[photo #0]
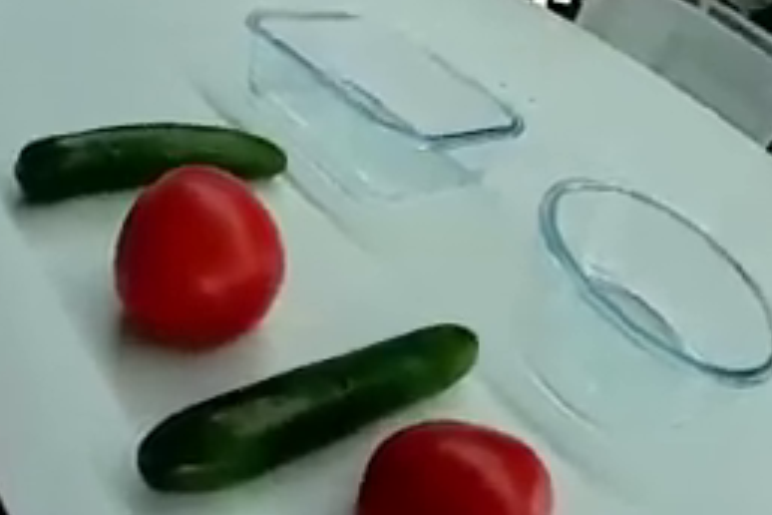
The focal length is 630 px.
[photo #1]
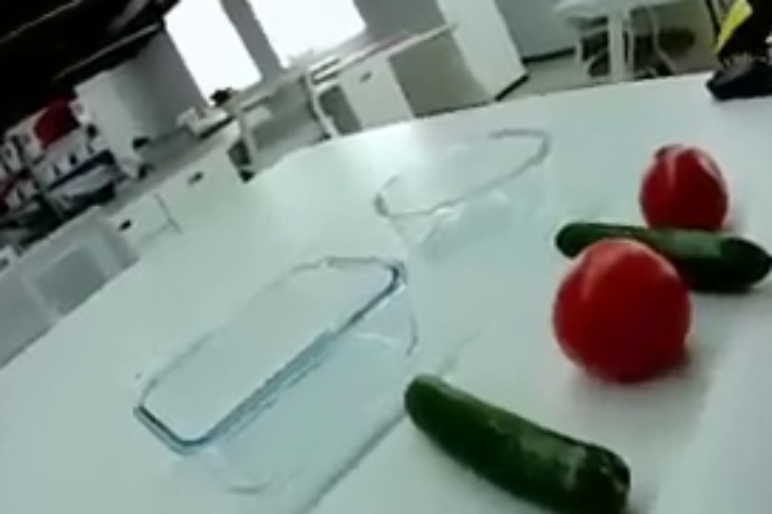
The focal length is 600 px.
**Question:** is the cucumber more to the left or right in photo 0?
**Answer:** left

